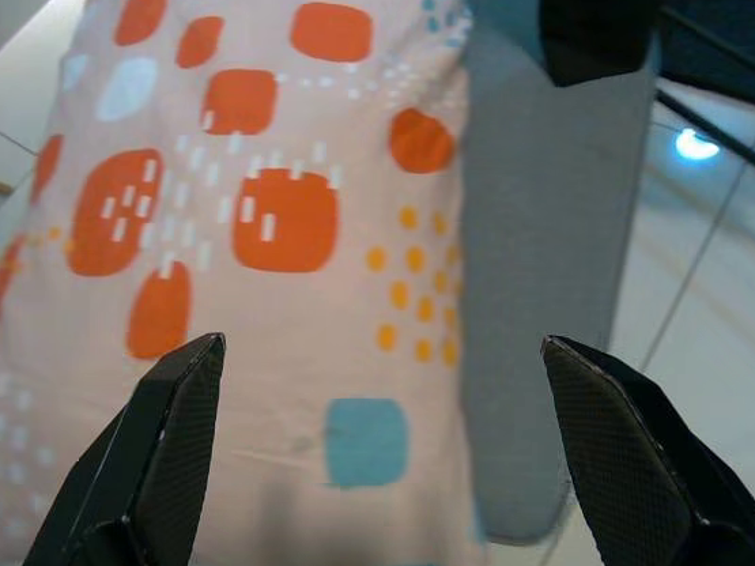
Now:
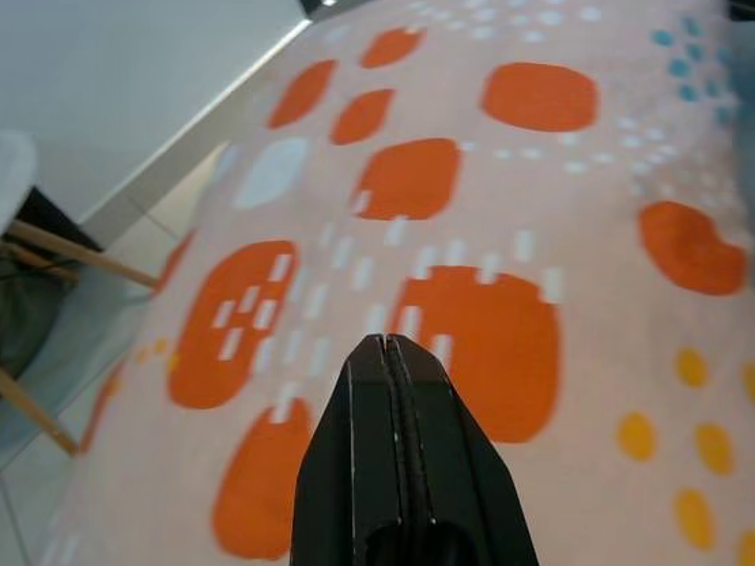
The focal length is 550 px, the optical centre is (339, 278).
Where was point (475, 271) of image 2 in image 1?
[288, 171]
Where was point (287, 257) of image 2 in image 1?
[154, 163]
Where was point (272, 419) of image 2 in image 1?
[161, 276]
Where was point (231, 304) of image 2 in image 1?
[114, 199]
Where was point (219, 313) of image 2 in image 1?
[105, 207]
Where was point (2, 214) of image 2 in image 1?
out of view
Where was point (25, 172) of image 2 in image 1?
out of view
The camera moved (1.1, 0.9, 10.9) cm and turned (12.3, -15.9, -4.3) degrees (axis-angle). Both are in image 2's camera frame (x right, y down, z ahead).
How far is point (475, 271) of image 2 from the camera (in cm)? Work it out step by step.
Same point in image 1: (288, 171)
Lens distortion: small
Corrected for the turn = (288, 171) rotated by (-12.3, 15.9, 4.3) degrees = (446, 293)
Parallax in x = 446 - 475 = -29 px
Pixels from centre = 446 - 339 = 107 px
Depth = (focal length * move right - pixels from centre * move ahead) / parallax = (550 * 1.1 - 107 * 10.9) / (-29) = (605 - 1166.3) / (-29) = -561.3 / (-29) = 19.4 cm
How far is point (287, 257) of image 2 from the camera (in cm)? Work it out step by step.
Same point in image 1: (154, 163)
Lens distortion: small
Corrected for the turn = (154, 163) rotated by (-12.3, 15.9, 4.3) degrees = (320, 279)
Parallax in x = 320 - 287 = 33 px
Pixels from centre = 320 - 339 = -19 px
Depth = (focal length * move right - pixels from centre * move ahead) / parallax = (550 * 1.1 - (-19) * 10.9) / 33 = (605 - (-207.1)) / 33 = 812.1 / 33 = 24.6 cm
